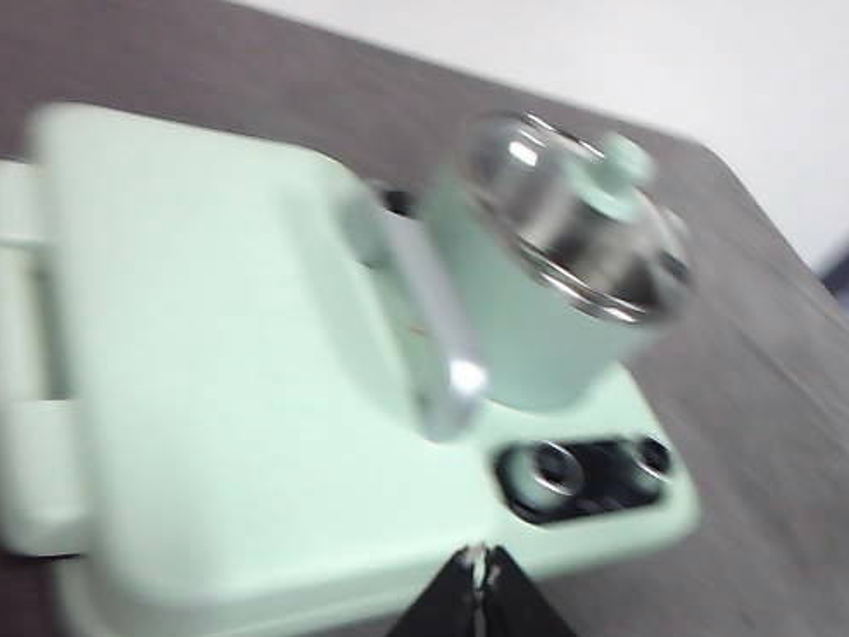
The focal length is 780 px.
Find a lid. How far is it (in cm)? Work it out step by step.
Location: (563, 202)
Opposite edges: (492, 115), (679, 302)
Size in pixels = √((679 - 492)² + (302 - 115)²) = 264 px
Actual size ≈ 15.2 cm
Distance from the camera = focal length · actual size / size in pixels = 780 · 15.2 / 264 = 44.9 cm
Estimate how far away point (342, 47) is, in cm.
72.0
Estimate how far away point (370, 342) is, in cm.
36.3
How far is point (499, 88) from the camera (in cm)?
85.5
